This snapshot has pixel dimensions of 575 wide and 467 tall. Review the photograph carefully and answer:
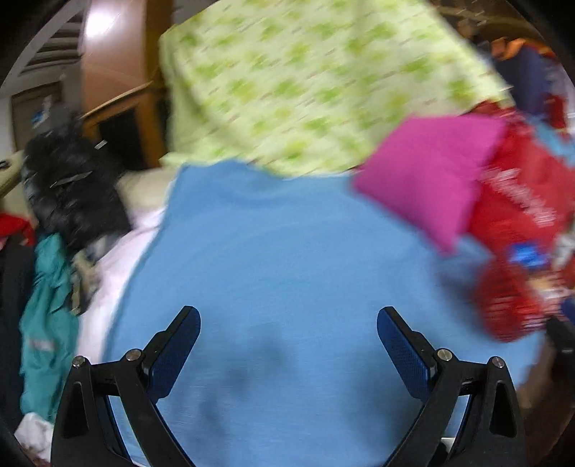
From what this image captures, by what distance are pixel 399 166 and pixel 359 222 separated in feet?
0.596

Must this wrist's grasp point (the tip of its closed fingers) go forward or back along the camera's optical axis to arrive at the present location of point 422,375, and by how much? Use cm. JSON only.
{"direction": "back", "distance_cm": 7.1}

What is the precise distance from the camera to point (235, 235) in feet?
1.606

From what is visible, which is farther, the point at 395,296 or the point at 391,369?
the point at 395,296

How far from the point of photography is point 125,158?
743mm

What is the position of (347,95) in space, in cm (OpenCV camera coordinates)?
(27.4, -69.1, 80.6)

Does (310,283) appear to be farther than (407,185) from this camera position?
No

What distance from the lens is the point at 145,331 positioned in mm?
295

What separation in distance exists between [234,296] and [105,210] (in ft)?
1.566

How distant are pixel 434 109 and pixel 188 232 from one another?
883 mm

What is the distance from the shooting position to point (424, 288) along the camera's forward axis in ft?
1.116

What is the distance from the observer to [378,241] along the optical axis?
0.444m

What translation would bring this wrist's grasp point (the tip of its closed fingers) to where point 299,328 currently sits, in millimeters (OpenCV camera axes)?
(18, 84, 175)

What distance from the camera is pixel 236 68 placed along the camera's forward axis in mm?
719

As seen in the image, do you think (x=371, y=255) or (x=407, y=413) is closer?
(x=407, y=413)

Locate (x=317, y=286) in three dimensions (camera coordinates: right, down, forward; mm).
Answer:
(52, 66, 367)

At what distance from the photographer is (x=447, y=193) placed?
375 millimetres

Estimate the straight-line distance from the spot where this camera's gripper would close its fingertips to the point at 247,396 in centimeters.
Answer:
18.8

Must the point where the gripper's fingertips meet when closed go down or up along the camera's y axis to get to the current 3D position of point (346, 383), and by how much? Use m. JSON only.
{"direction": "down", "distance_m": 0.139}

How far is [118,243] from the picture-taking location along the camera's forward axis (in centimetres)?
50.2

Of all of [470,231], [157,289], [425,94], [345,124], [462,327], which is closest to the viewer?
[462,327]

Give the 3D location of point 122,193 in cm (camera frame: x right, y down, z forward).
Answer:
(-57.3, -18.6, 59.7)

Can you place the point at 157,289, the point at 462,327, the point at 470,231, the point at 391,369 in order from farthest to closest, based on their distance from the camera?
the point at 470,231, the point at 157,289, the point at 462,327, the point at 391,369

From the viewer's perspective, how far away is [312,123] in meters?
0.858

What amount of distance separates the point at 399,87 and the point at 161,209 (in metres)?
0.943

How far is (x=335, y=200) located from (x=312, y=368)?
450 millimetres

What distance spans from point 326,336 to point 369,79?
928mm
